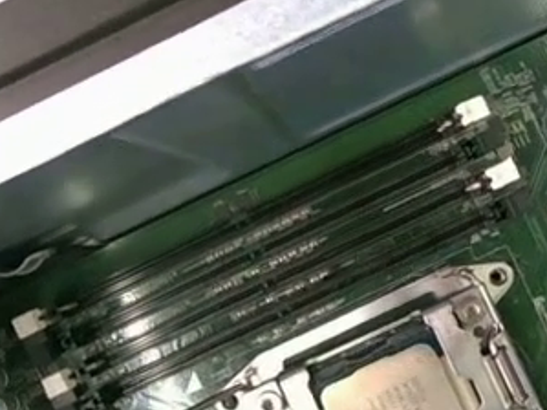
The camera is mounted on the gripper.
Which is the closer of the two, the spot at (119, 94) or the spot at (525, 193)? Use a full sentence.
The spot at (119, 94) and the spot at (525, 193) differ in depth, and the closer of them is the spot at (119, 94).
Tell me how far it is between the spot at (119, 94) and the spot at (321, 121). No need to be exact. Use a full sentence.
The real-world distance between the spot at (119, 94) and the spot at (321, 121) is approximately 124 millimetres.
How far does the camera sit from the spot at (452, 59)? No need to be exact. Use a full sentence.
In this image, the depth of the spot at (452, 59) is roughly 204 millimetres.
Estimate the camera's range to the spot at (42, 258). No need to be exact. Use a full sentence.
Seen from the camera, the spot at (42, 258) lies at a depth of 225 millimetres.
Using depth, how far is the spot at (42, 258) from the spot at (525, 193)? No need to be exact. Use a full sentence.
The direct distance between the spot at (42, 258) and the spot at (525, 193) works out to 144 millimetres.
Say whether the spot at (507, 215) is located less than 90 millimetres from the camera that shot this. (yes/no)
no
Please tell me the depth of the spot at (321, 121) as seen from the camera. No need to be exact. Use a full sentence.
The picture puts the spot at (321, 121) at a depth of 205 millimetres.
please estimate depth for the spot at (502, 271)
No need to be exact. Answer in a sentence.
The camera's distance to the spot at (502, 271) comes out to 222 millimetres.
